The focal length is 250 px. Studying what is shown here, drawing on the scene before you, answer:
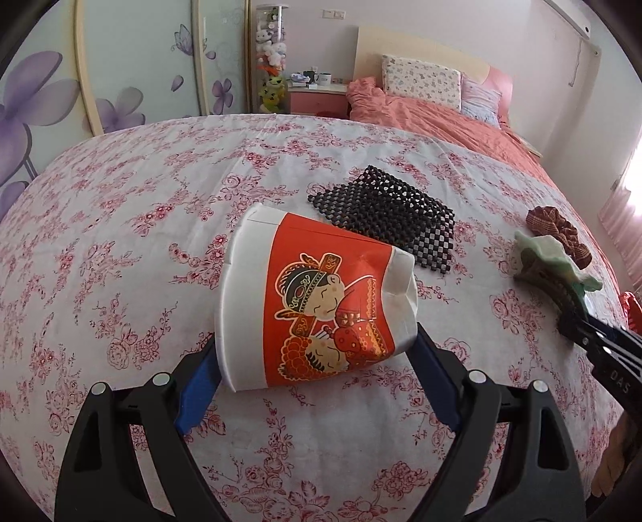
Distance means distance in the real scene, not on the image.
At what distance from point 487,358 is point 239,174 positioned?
24.4 centimetres

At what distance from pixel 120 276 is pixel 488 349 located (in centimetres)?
25.0

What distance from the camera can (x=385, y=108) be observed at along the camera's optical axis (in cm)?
114.3

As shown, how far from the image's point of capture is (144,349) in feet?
0.349

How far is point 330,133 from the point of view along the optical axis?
0.921 feet

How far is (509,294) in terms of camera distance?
0.148 metres

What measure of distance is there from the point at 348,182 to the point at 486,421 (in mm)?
203

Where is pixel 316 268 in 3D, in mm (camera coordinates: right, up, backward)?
(-1, -2, -99)

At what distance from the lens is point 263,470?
3.11 inches

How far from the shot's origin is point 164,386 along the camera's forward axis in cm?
6.2

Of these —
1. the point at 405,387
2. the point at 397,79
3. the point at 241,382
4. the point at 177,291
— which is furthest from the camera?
the point at 397,79

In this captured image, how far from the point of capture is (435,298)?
143 mm

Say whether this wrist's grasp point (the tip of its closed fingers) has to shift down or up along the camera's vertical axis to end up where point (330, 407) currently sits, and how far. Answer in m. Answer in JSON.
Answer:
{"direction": "down", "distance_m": 0.033}

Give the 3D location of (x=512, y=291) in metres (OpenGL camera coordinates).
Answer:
(0.151, -0.023, -0.150)

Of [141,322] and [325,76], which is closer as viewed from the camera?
[141,322]

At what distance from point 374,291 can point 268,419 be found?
76 millimetres

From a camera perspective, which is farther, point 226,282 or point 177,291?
point 177,291

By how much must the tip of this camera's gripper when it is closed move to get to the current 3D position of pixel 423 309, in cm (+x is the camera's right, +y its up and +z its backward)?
(6.3, 0.6, -0.7)

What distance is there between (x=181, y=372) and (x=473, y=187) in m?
0.305

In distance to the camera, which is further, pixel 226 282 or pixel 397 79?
pixel 397 79

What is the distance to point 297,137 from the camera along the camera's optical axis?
0.268 metres

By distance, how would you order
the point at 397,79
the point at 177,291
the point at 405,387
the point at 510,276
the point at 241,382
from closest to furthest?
the point at 241,382
the point at 405,387
the point at 177,291
the point at 510,276
the point at 397,79

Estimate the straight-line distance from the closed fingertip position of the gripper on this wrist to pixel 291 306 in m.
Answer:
0.045

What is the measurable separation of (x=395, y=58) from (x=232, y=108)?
1296 millimetres

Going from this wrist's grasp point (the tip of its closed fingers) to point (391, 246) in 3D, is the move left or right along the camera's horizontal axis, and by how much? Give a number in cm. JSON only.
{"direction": "right", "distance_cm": 3.4}

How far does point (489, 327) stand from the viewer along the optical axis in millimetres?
131

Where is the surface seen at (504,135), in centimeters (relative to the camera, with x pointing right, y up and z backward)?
(146.2, 99.5, -135.5)
